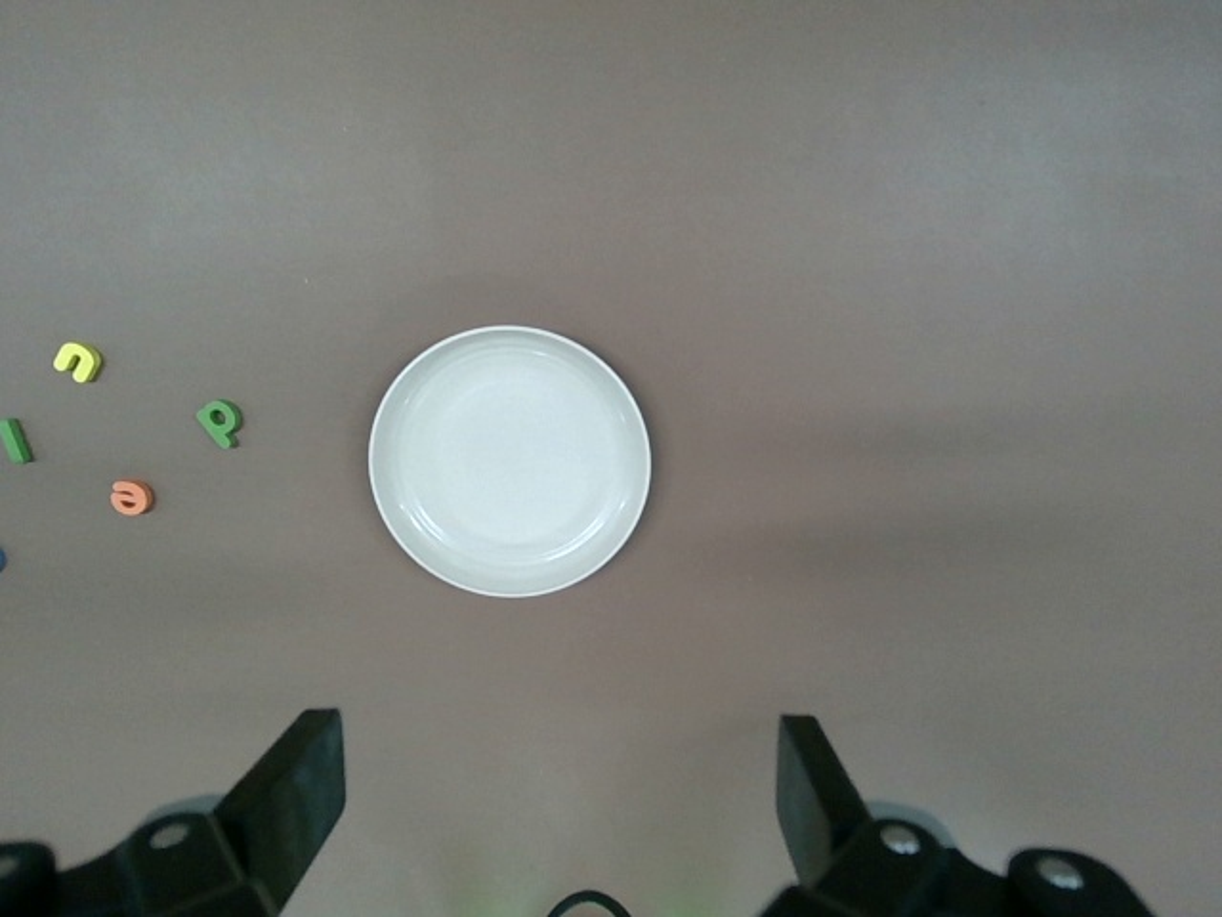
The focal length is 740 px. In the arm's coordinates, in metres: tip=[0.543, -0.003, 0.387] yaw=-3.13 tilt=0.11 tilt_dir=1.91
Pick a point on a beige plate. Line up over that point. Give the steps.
Beige plate: at (510, 461)
Going straight down, the gripper lands at: (576, 429)
Gap right in the image ~ -0.049 m
Gap up in the image ~ -0.022 m
Image right, in the arm's axes = (cos(yaw), sin(yaw)) = (cos(-3.13), sin(-3.13)) = (-1.000, -0.012)
Image up, in the arm's axes = (-sin(yaw), cos(yaw)) = (0.012, -1.000)
Move = gap right * image right + gap up * image up = -0.049 * (-1.000, -0.012) + (-0.022) * (0.012, -1.000) = (0.049, 0.023) m
Goal = tip + move = (0.543, -0.003) + (0.049, 0.023) = (0.592, 0.020) m
Length of the move = sqrt(0.049**2 + 0.023**2) = 0.054 m
Lined up before moving (within 0.02 m)? 0.054 >= 0.02, so no
